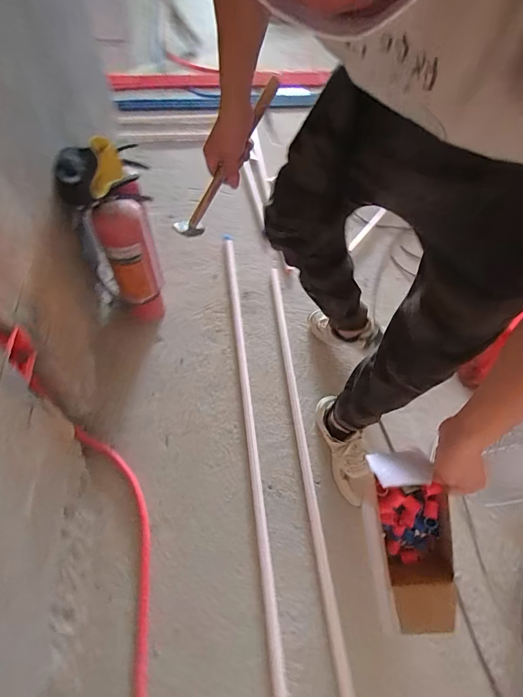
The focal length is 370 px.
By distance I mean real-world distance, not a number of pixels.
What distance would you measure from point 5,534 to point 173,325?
74.8 centimetres

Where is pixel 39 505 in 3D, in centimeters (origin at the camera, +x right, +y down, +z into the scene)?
(-39.2, 27.7, 64.6)

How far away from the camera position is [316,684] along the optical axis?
0.719m

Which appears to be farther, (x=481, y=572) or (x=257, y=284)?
(x=257, y=284)

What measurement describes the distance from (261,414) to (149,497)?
1.180 feet

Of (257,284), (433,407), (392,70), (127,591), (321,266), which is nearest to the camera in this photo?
(392,70)

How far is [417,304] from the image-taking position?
0.592 meters

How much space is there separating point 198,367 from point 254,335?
210mm

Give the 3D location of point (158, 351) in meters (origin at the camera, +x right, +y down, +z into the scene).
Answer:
(-0.326, 0.011, 1.153)

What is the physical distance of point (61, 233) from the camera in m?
0.851

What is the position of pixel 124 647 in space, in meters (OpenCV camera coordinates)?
(-0.302, 0.662, 0.811)

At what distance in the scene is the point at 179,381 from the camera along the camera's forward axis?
1.100 meters

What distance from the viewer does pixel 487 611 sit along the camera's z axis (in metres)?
0.825

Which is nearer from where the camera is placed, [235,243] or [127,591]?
[127,591]

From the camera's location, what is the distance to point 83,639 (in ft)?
2.501

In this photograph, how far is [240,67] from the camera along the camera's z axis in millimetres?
537

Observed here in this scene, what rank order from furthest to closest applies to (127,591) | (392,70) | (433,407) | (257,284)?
(257,284) > (433,407) > (127,591) > (392,70)

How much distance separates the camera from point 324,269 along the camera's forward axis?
29.47 inches

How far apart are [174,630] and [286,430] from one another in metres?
0.517

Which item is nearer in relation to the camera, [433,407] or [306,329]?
[433,407]

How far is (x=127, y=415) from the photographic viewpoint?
3.354 feet

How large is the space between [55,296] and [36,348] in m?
0.150

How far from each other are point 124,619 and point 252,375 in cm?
66.9
